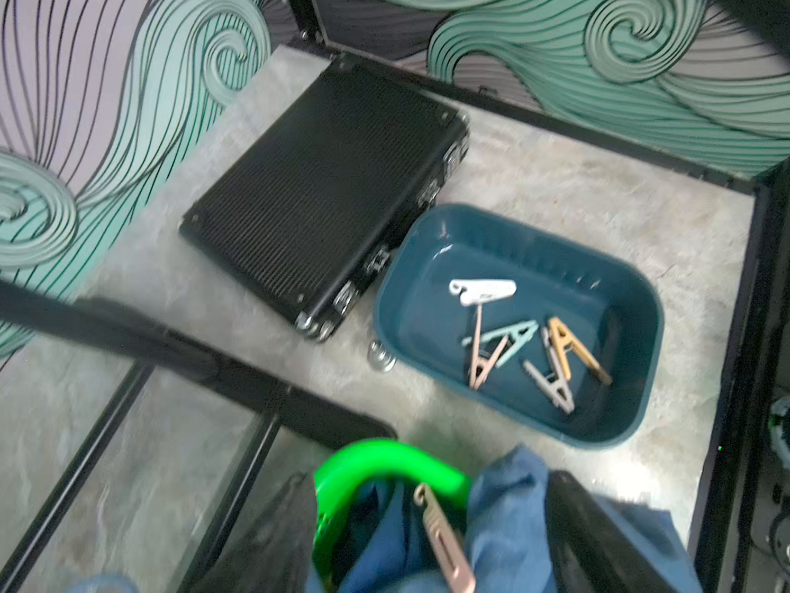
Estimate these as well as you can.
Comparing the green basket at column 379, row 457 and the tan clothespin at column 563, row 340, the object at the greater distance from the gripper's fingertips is the tan clothespin.
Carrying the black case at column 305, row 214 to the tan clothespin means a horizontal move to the right in the frame.
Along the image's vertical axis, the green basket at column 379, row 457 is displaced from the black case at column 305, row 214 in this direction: down.
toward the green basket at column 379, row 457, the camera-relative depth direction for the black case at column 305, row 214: closer
